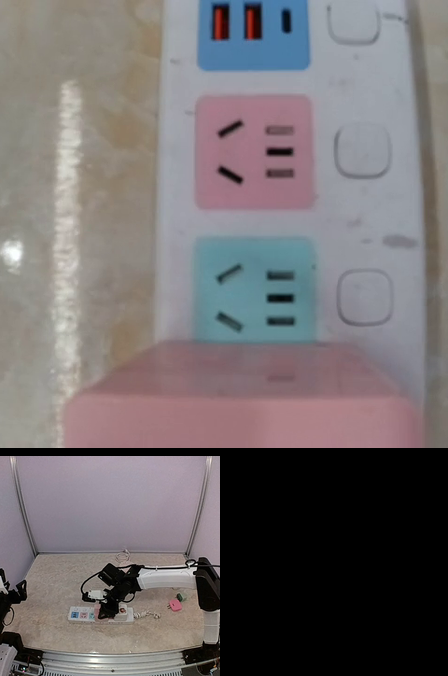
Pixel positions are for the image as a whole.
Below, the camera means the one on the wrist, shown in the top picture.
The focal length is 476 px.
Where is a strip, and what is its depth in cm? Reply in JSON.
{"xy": [374, 214], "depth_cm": 13.0}
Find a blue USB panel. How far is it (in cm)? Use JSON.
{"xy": [252, 33], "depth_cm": 13.6}
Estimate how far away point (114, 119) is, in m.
0.164
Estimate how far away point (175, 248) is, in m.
0.132
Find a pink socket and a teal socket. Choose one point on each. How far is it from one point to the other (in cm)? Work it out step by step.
Pink socket: pixel (255, 152), depth ≈ 13.2 cm
Teal socket: pixel (255, 291), depth ≈ 12.9 cm
Offset in the image plane ≈ 3.8 cm
Depth offset = 13.2 - 12.9 = 0.3 cm
Total distance = √(offset in the image plane² + depth offset²) = √(3.8² + 0.3²) = 3.8 cm
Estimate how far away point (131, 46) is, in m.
0.166
